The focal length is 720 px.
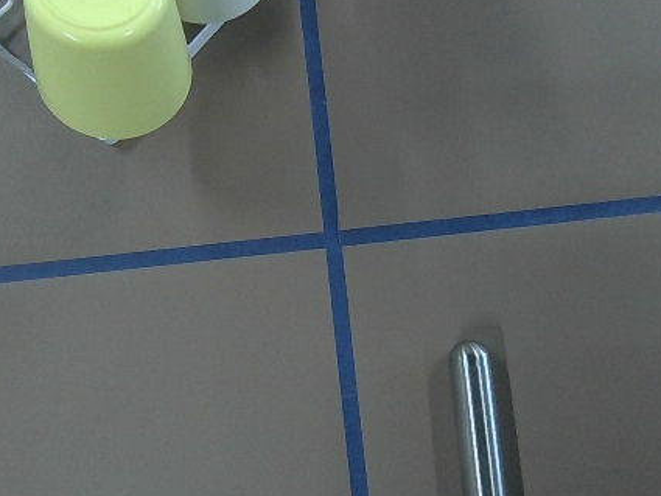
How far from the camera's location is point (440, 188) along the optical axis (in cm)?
43.4

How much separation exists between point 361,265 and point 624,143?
0.174 m

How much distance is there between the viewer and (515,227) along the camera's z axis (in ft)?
1.417

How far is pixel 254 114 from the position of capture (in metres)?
0.440

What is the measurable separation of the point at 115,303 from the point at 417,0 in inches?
10.24

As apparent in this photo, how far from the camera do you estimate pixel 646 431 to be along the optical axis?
1.387 ft

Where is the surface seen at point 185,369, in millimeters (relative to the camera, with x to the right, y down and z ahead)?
(-86, 72, 431)

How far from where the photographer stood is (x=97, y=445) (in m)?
0.430

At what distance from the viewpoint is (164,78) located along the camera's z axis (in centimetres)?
32.7

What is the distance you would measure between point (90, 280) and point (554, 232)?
0.916 ft

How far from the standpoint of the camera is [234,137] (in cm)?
43.9

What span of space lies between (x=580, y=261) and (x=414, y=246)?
0.325ft

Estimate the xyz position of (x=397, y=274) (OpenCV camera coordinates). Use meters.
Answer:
(0.040, 0.016, 0.432)

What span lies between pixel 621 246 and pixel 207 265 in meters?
0.247

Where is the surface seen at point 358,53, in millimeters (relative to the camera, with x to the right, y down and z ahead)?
(17, -119, 441)

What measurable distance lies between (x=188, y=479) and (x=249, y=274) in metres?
0.125

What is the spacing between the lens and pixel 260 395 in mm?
430

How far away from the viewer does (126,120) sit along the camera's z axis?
33.7cm
